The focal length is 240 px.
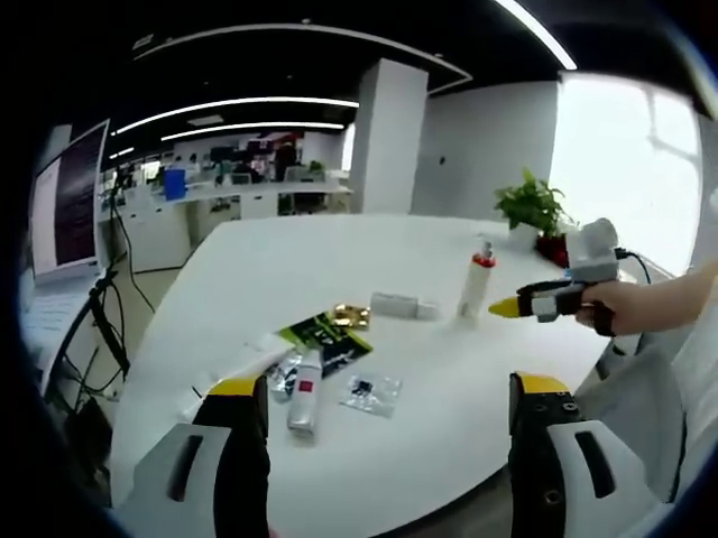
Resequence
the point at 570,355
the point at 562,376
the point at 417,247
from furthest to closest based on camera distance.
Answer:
the point at 417,247, the point at 570,355, the point at 562,376

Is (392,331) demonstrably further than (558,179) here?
No

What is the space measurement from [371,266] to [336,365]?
0.354 meters

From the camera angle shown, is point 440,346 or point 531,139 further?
point 531,139

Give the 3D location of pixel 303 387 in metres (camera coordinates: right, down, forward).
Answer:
(-0.086, 0.120, 0.228)

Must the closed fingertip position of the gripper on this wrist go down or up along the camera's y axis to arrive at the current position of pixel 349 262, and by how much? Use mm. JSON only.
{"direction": "up", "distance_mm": 86}

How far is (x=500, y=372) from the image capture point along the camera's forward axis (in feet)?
1.011

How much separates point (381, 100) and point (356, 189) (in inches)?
47.71

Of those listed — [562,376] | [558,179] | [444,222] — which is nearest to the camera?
[562,376]

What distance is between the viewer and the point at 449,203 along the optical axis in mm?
3087

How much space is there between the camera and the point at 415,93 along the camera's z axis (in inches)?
91.01

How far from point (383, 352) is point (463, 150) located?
3.148m

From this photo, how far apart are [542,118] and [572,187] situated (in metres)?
0.830

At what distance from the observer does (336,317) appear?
396 mm

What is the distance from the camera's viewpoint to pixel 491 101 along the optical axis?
213.5 centimetres

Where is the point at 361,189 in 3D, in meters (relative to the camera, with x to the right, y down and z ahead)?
(-0.251, -1.055, 2.767)

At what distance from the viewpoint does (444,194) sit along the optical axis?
3.139m

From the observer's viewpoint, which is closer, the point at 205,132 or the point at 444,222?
the point at 444,222

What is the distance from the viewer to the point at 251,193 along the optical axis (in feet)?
6.373

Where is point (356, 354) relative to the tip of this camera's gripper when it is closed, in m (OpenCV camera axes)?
(-0.035, 0.061, 0.200)

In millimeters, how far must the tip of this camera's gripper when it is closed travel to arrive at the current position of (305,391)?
146

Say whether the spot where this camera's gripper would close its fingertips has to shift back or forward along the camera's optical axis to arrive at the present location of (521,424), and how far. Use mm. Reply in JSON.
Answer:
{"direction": "back", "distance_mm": 62}

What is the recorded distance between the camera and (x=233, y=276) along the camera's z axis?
1.588ft

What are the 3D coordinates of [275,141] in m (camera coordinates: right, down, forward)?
(-2.192, -2.757, 3.943)

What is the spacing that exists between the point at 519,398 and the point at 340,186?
306.4 centimetres

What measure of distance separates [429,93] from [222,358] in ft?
14.111

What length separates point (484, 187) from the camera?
2.546 meters
